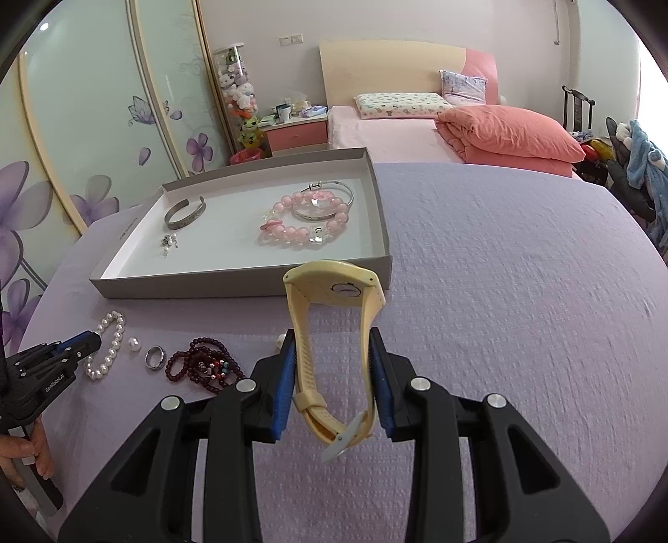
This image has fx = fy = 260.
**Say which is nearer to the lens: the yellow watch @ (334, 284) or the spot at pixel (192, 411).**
the spot at pixel (192, 411)

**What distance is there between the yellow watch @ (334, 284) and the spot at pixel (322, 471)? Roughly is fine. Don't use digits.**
ten centimetres

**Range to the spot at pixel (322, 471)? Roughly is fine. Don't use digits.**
eleven centimetres

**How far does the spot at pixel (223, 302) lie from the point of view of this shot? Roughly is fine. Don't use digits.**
twenty centimetres

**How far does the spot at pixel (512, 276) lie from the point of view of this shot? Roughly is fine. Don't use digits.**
eighteen centimetres

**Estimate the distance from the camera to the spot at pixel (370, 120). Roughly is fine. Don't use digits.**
one hundred forty-two centimetres

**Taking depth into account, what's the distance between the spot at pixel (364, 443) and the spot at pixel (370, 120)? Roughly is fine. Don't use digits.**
one hundred sixty-nine centimetres

